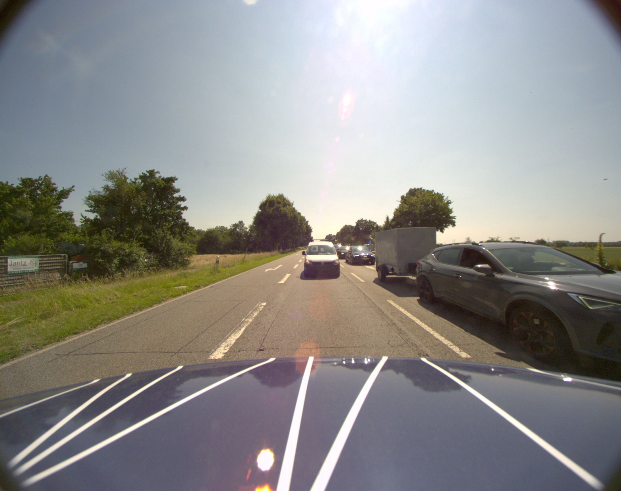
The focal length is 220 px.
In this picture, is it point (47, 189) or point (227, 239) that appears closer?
point (47, 189)

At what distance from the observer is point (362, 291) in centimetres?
764

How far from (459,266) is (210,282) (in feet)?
32.1

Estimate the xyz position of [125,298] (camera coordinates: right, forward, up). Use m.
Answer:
(-6.71, 7.87, -1.82)

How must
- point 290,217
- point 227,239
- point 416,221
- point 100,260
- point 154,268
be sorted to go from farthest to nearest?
point 227,239 > point 290,217 > point 416,221 > point 154,268 > point 100,260

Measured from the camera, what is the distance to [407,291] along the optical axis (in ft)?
25.0

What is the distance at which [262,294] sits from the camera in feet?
25.4

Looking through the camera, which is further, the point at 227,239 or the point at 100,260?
the point at 227,239

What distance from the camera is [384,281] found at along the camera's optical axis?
9408mm

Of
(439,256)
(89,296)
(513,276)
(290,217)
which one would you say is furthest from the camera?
(290,217)

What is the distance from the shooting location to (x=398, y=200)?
1475 inches

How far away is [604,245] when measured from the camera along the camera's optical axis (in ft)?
15.1

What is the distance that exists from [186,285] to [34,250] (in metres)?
15.5

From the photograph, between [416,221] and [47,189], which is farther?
[416,221]

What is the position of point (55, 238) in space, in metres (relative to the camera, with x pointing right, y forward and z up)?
(-23.72, 20.16, 0.87)

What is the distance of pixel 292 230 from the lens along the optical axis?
159 feet

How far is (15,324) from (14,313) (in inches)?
15.0

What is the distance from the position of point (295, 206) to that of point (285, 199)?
2731 mm

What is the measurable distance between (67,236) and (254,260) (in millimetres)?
21235

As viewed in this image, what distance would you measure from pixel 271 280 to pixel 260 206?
134 ft

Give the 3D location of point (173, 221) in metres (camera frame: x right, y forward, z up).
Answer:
(-15.15, 23.83, 2.93)

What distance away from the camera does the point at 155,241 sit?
74.4ft

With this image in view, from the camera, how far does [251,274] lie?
13.0 metres
